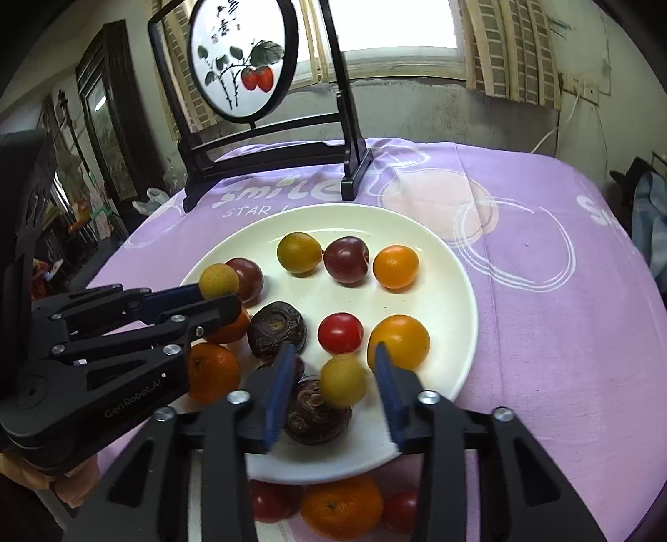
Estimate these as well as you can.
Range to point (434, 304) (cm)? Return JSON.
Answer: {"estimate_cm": 18.6}
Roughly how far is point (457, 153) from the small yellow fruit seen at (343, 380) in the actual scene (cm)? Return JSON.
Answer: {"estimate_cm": 41.3}
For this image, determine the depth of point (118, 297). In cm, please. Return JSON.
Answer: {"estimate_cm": 11.2}
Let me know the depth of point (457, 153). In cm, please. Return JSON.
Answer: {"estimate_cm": 35.9}
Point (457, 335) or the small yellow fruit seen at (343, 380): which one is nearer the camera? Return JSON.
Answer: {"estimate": "small yellow fruit seen at (343, 380)"}
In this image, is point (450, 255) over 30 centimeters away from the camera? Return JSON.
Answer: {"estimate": false}
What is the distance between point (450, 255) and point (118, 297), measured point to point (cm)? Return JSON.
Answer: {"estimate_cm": 23.4}
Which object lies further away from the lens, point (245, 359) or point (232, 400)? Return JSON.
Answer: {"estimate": "point (245, 359)"}
